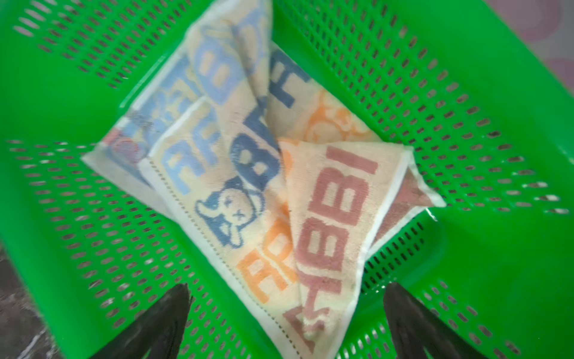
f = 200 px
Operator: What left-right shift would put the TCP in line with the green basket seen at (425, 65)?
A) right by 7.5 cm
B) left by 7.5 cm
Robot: A
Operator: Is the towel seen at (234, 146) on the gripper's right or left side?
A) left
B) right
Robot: A
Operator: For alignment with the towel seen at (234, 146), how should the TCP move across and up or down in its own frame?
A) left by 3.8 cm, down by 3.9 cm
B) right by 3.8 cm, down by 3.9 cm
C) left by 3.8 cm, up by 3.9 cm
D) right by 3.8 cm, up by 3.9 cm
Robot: C
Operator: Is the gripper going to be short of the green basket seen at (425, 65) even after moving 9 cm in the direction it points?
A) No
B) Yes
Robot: A
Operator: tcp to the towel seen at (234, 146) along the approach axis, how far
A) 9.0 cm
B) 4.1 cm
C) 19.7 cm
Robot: A
